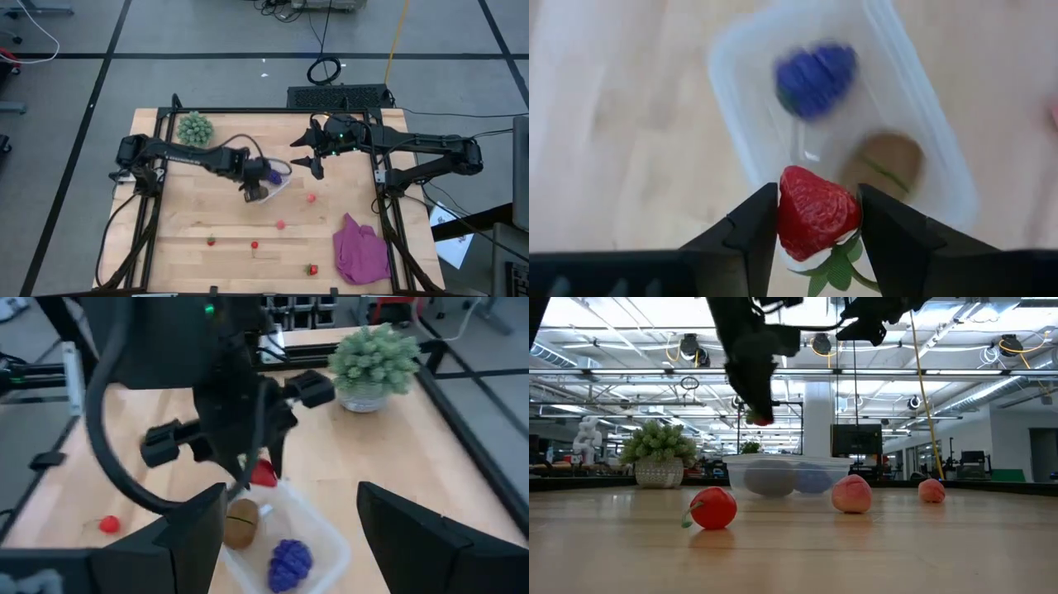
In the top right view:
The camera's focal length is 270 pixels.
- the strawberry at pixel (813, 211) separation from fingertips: 19 millimetres
